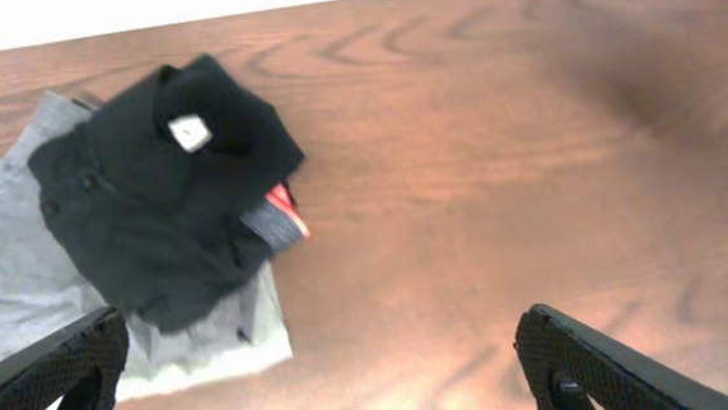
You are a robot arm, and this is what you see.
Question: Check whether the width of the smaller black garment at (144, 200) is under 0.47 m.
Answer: yep

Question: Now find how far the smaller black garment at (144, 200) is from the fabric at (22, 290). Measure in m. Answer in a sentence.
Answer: I'd say 0.144 m.

